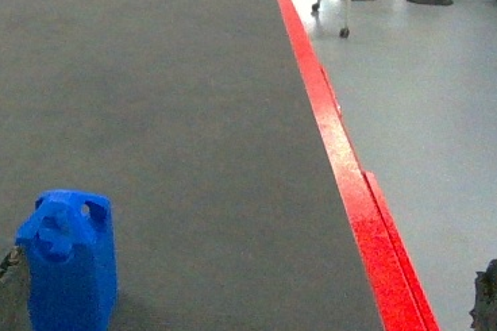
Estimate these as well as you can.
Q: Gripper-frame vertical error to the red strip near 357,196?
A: Move the gripper 8.8 in down.
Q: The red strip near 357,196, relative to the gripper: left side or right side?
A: Right, no doubt.
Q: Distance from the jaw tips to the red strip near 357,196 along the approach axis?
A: About 12.8 in along the axis.
